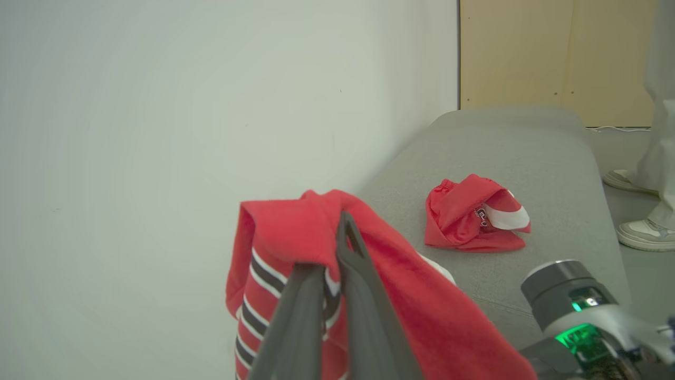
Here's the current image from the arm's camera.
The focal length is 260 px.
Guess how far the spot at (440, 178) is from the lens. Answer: 0.636 meters
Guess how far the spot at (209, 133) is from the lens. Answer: 0.453 meters
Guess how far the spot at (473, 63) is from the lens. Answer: 1.673 meters
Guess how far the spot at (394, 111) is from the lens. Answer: 1.011 meters
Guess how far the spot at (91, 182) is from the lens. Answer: 0.332 meters
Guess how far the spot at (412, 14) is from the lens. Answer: 1.051 meters
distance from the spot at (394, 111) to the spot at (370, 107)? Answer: 0.180 meters
